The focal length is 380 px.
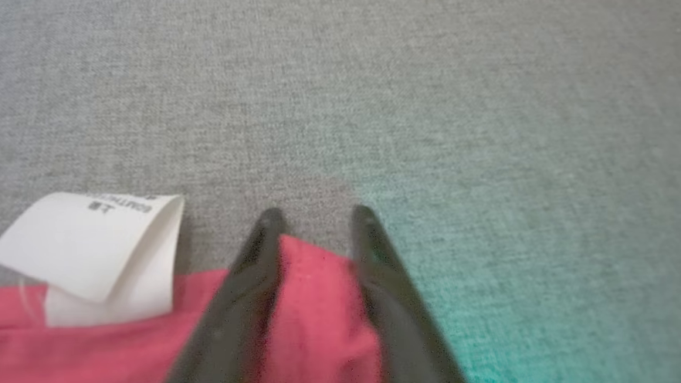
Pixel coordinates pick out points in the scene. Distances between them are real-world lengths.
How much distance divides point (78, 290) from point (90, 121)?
0.189 ft

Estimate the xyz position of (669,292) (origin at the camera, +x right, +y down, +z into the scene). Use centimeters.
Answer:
(8.8, 2.7, 10.5)

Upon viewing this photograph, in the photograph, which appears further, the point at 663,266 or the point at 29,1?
the point at 29,1

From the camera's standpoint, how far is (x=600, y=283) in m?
0.10

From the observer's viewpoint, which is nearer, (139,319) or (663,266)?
(139,319)

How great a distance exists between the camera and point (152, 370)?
0.07 meters

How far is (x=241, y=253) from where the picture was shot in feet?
0.28

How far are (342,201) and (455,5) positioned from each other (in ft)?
0.31

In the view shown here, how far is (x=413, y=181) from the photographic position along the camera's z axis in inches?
4.34

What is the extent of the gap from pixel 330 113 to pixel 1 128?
98 millimetres

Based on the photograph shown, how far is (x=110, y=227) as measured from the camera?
8.0 centimetres

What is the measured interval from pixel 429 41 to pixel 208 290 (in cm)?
11.0

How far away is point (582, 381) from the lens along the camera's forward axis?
0.306 feet

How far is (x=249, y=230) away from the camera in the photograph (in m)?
0.10

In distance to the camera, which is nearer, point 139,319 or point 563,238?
point 139,319

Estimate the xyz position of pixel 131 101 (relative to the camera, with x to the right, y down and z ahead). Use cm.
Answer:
(-6.4, -2.8, 11.2)

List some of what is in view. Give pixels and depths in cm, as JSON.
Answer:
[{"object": "white tag", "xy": [86, 242], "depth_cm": 7.8}]

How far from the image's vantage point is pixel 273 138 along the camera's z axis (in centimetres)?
11.1
